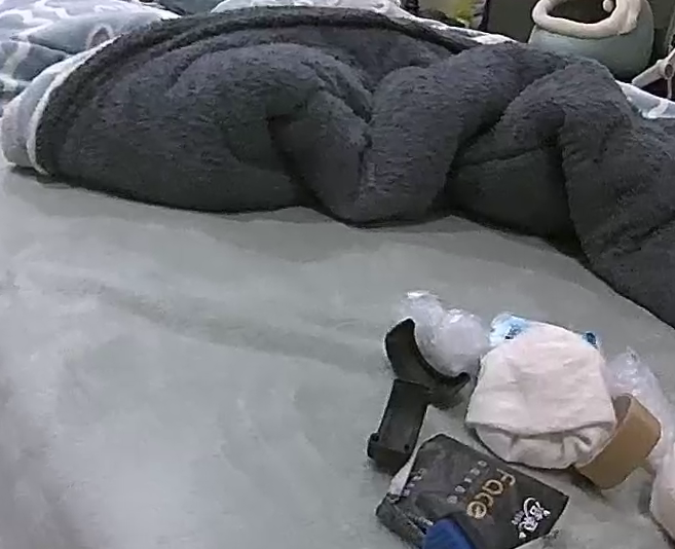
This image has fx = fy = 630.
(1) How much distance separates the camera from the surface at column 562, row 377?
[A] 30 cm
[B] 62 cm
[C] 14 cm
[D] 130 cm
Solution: A
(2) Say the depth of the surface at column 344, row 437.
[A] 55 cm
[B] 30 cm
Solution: B
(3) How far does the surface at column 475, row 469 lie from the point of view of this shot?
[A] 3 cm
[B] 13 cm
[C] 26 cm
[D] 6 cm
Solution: C
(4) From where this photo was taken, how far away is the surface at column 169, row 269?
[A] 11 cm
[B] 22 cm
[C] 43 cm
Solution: C
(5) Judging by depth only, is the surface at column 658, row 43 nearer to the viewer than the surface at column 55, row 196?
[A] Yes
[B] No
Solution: B
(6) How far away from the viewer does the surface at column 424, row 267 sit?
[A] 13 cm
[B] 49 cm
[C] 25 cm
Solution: B
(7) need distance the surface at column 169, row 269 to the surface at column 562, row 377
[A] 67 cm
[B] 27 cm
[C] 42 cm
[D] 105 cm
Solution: B
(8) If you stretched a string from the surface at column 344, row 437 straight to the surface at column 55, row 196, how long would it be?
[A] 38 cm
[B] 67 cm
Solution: A
